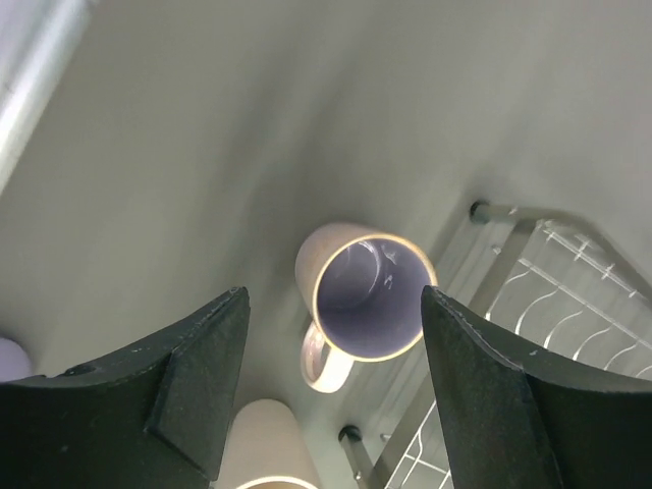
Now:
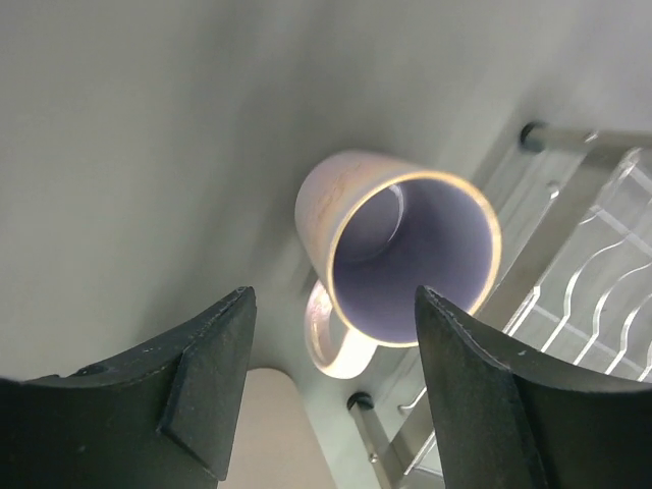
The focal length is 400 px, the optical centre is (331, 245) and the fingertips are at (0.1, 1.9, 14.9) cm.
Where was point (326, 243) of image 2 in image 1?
[313, 281]
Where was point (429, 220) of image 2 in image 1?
[393, 276]
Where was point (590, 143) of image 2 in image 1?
[514, 215]
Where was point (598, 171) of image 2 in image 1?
[523, 236]
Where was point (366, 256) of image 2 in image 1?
[350, 303]
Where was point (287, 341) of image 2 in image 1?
[287, 377]
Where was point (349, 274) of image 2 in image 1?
[336, 317]
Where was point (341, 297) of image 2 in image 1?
[326, 326]
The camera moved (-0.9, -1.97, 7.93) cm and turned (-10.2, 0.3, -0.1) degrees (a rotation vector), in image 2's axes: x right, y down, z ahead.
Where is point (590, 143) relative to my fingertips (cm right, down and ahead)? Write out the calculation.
Match in image 1: (514, 215)
Lens distortion: small
Corrected for the turn = (514, 215) rotated by (10.2, -0.3, 0.1) degrees = (517, 142)
Shift in x = 517 - 590 = -73 px
Pixels from centre = 517 - 331 = 186 px
Depth = (focal length · move right - pixels from centre · move ahead) / shift = (400 · (-0.9) - 186 · 7.93) / (-73) = (-360 - 1474.98) / (-73) = -1834.98 / (-73) = 25.1 cm
Right of the camera ≈ 16.5 cm
Down from the camera ≈ -6.5 cm
From the fingertips = (right, down, depth) - fingertips = (16.5, -6.5, 25.1) - (0.1, 1.9, 14.9) = (16.4, -8.4, 10.2) cm
Would closing now pinch that exact spot? no
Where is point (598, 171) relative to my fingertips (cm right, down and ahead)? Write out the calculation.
Match in image 1: (523, 236)
Lens distortion: small
Corrected for the turn = (523, 236) rotated by (10.2, -0.3, 0.1) degrees = (524, 164)
Shift in x = 524 - 598 = -74 px
Pixels from centre = 524 - 331 = 193 px
Depth = (focal length · move right - pixels from centre · move ahead) / shift = (400 · (-0.9) - 193 · 7.93) / (-74) = (-360 - 1530.49) / (-74) = -1890.49 / (-74) = 25.5 cm
Right of the camera ≈ 17.3 cm
Down from the camera ≈ -4.8 cm
From the fingertips = (right, down, depth) - fingertips = (17.3, -4.8, 25.5) - (0.1, 1.9, 14.9) = (17.2, -6.7, 10.6) cm
Would closing now pinch that exact spot? no
